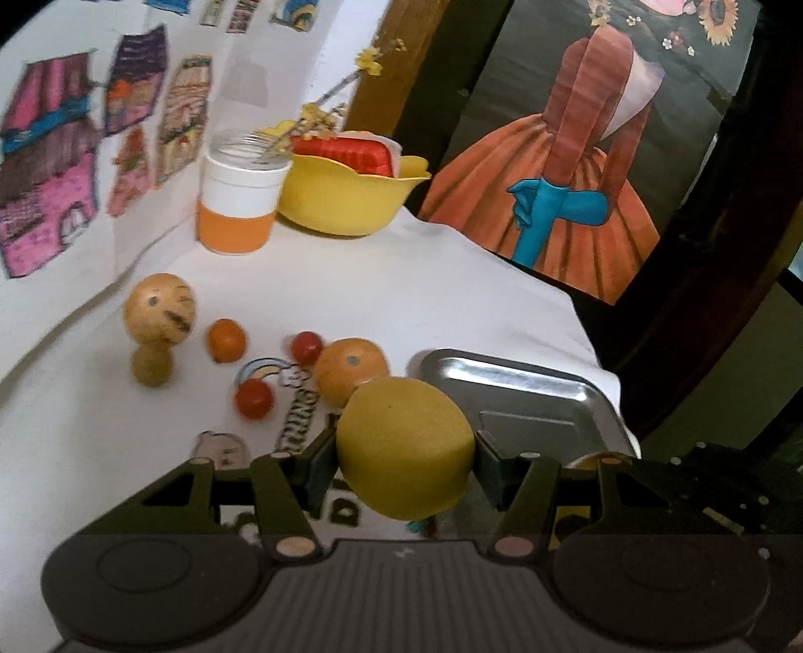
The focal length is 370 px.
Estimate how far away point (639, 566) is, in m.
0.045
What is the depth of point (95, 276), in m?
0.170
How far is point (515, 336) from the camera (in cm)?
39.3
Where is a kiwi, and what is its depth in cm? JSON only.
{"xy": [151, 367], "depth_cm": 18.2}
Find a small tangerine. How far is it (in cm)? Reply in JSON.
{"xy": [226, 340], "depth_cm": 21.8}
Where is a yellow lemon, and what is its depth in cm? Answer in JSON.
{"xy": [403, 447], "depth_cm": 12.1}
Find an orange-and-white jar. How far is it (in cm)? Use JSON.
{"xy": [241, 202], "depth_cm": 28.4}
